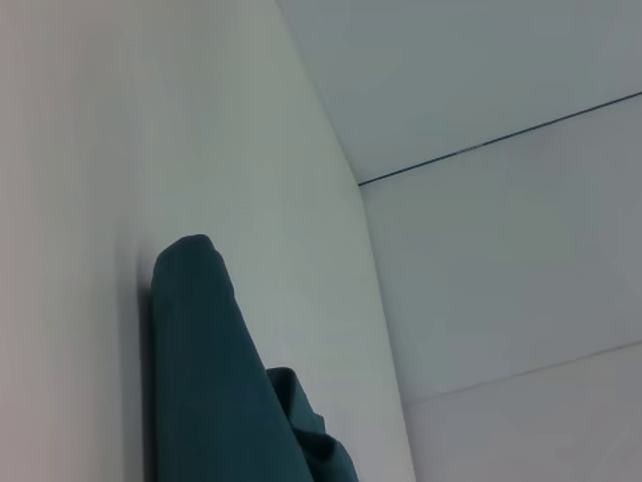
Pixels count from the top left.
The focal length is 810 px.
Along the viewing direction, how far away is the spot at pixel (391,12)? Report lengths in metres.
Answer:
Roughly 1.007 meters.
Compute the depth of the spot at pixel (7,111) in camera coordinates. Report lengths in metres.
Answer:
Roughly 0.296 meters.
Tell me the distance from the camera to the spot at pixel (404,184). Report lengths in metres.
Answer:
Roughly 1.226 meters.
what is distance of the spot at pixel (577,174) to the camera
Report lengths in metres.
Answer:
Roughly 1.120 meters.
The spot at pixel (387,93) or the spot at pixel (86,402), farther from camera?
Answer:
The spot at pixel (387,93).
